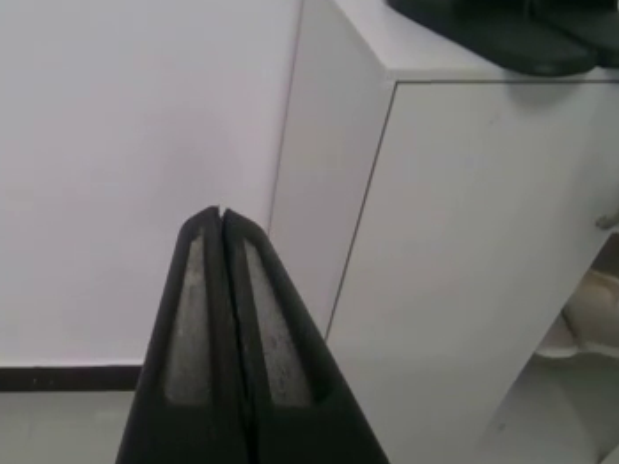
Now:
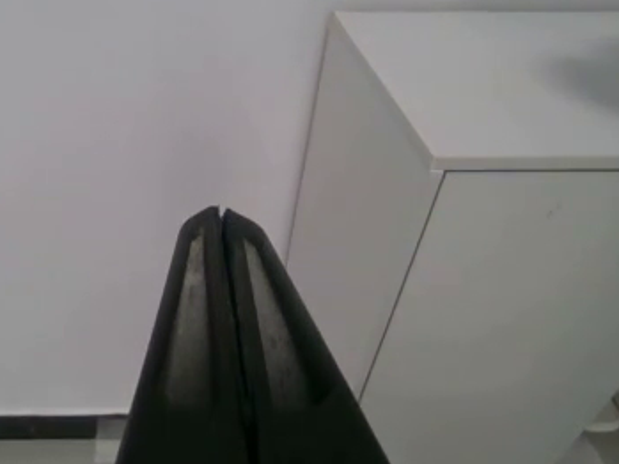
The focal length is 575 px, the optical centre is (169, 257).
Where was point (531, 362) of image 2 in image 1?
[485, 273]
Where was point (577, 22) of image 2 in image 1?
out of view
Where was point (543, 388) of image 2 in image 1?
[498, 301]
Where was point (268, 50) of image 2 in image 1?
[251, 6]
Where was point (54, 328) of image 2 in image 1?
[56, 277]
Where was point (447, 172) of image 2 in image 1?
[399, 83]
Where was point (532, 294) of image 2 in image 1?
[481, 203]
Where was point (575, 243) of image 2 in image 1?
[514, 153]
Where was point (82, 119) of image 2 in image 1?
[83, 71]
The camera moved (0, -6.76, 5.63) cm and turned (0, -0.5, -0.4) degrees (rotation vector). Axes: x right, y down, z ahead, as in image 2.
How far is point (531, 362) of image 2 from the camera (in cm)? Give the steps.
Match in image 1: (485, 273)
Lens distortion: too large to triangulate
Depth ≈ 44.9 cm
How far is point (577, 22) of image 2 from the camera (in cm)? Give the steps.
Match in image 1: out of view, so can't triangulate
Depth ≈ 49.6 cm
